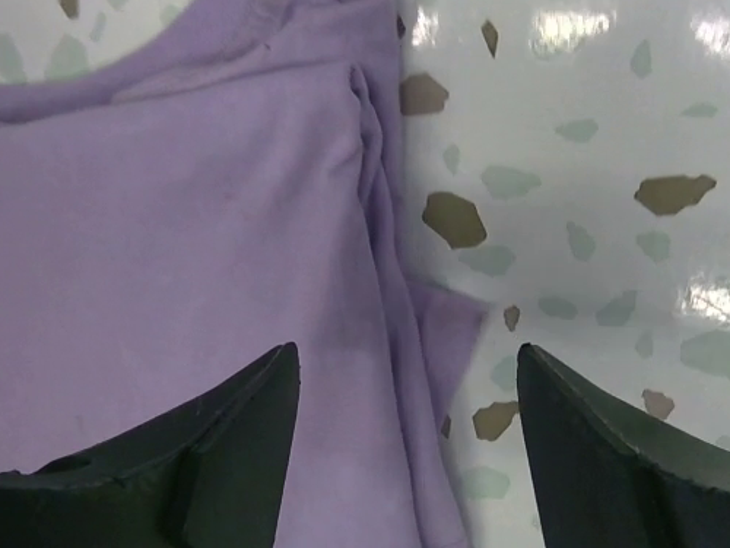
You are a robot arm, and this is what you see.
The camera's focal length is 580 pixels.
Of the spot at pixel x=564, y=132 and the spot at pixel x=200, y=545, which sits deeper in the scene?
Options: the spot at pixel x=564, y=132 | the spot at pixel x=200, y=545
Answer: the spot at pixel x=564, y=132
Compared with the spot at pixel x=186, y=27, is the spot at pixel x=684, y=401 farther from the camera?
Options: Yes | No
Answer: No
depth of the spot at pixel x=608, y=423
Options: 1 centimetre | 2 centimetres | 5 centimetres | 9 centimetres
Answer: 9 centimetres
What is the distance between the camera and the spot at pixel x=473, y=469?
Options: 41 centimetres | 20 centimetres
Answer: 20 centimetres
